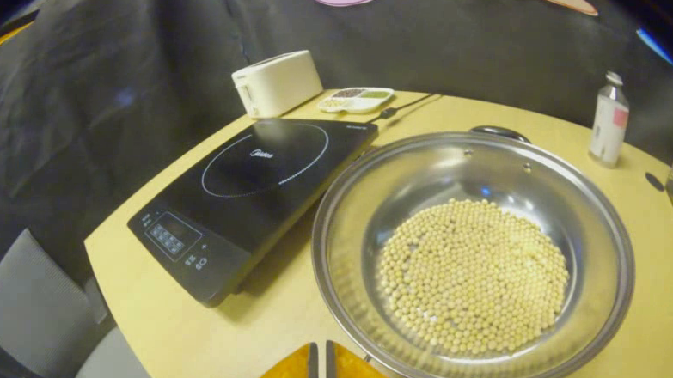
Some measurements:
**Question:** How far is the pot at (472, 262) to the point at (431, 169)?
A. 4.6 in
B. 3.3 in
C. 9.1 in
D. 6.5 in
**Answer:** A. 4.6 in

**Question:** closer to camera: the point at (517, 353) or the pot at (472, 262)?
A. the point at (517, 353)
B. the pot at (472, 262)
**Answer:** A. the point at (517, 353)

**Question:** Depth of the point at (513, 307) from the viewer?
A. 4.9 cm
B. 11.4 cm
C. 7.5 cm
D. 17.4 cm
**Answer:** D. 17.4 cm

